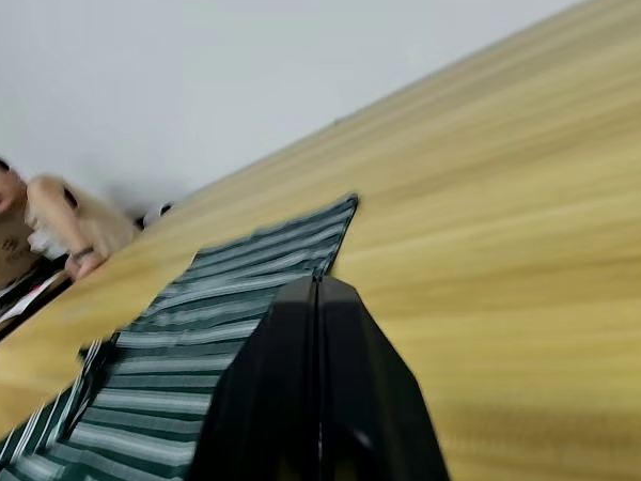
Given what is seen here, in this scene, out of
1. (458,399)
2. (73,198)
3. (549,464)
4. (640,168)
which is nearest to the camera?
(549,464)

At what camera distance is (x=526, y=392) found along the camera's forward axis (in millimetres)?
127

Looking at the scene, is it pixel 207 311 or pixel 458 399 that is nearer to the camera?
pixel 458 399

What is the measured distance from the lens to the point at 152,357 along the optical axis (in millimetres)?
313

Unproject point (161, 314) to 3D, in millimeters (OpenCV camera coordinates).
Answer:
(-190, 89, 385)

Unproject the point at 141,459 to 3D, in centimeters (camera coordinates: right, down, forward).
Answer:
(-12.1, 14.7, 21.2)

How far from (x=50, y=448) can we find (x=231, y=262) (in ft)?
0.784

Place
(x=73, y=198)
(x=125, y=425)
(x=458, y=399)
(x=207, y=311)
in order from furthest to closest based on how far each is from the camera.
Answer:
(x=73, y=198) → (x=207, y=311) → (x=125, y=425) → (x=458, y=399)

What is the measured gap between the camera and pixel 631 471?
0.094 meters

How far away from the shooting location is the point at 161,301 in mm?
417

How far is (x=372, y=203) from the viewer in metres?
0.327

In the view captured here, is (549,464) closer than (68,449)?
Yes

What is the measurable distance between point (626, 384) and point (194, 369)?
26.7cm

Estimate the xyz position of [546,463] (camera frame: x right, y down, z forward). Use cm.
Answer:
(7.7, 7.6, 10.7)

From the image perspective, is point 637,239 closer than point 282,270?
Yes

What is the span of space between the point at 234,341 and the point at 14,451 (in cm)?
25.2

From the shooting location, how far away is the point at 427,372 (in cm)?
15.8

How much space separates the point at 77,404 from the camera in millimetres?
306

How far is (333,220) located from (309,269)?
0.072 m

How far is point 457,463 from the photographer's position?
0.121 meters

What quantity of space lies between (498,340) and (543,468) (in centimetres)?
5.5

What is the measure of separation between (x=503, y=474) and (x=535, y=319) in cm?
7.0

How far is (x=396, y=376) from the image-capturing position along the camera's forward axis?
6.1 centimetres
